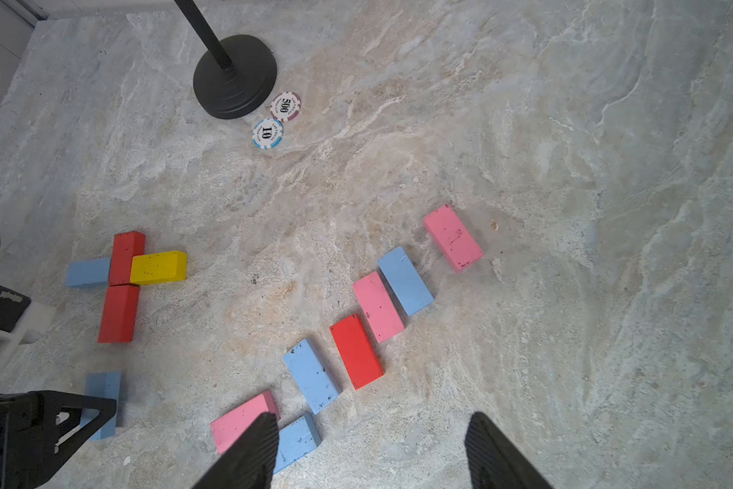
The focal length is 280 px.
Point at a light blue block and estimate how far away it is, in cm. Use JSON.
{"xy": [407, 285], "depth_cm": 27.3}
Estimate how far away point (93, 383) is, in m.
0.32
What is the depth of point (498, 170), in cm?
29.8
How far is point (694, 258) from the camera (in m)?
0.25
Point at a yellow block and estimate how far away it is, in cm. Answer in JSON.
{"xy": [163, 267], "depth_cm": 32.6}
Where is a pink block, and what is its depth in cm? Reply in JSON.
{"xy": [368, 288], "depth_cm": 28.0}
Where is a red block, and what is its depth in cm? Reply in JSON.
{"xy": [362, 366], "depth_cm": 26.6}
